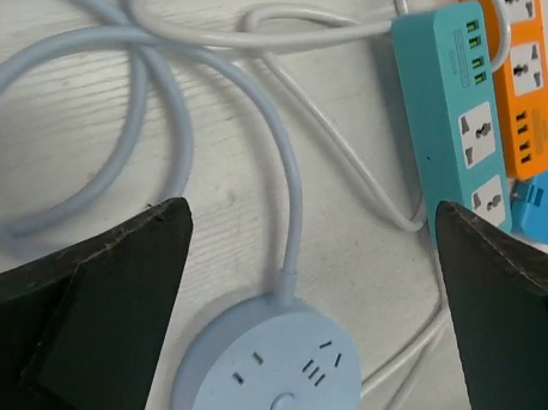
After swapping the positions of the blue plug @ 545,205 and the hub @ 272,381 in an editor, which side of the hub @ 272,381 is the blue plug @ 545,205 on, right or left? Left
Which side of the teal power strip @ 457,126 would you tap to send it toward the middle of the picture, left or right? Right
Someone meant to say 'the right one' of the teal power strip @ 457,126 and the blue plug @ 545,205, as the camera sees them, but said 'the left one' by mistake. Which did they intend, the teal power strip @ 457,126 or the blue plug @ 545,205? The blue plug
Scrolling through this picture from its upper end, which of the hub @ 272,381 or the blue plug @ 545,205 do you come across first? The blue plug
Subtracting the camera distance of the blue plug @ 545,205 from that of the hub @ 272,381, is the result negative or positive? Negative
